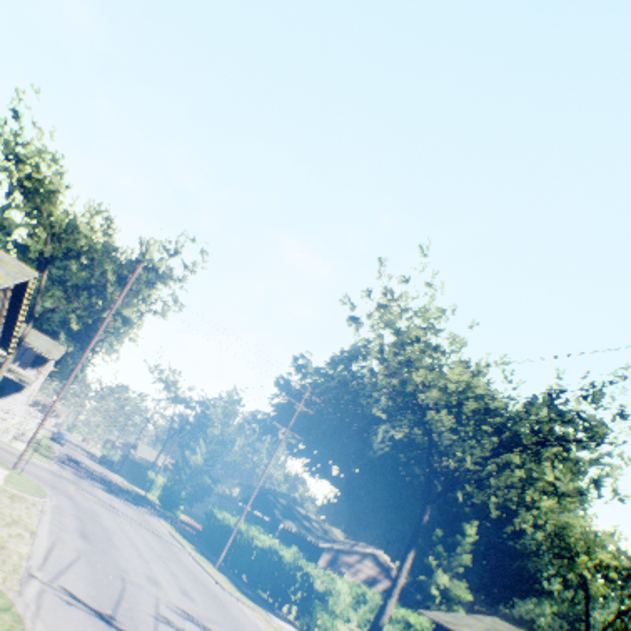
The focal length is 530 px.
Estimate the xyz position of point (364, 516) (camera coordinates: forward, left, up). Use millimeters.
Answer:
(74338, -6921, -28838)

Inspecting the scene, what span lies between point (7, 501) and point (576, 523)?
48.2m

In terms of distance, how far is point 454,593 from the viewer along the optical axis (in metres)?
65.2

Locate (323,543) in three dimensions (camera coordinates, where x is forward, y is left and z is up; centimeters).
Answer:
(4573, -69, -2042)

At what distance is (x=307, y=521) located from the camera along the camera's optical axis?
4913 centimetres

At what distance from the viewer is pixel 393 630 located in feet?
134

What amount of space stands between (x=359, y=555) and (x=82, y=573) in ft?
131

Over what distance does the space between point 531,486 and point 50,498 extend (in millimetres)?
31637

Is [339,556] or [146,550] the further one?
[339,556]

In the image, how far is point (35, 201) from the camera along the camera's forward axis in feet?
124

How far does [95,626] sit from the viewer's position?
9.43m

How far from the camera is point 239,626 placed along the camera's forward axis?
1679 cm

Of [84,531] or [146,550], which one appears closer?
[84,531]

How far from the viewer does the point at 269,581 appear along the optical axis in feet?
88.1

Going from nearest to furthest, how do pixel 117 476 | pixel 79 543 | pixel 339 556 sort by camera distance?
pixel 79 543 → pixel 339 556 → pixel 117 476

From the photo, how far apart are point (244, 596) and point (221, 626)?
8740mm

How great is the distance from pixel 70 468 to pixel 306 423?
41.3 metres

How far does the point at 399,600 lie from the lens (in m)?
48.9

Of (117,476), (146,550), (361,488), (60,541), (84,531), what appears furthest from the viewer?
(361,488)

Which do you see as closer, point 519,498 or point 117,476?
point 519,498

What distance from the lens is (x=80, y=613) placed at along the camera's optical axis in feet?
31.8

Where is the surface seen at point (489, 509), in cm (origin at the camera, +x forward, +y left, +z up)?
(3894, -1238, -1418)

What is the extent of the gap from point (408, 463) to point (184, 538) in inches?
1546
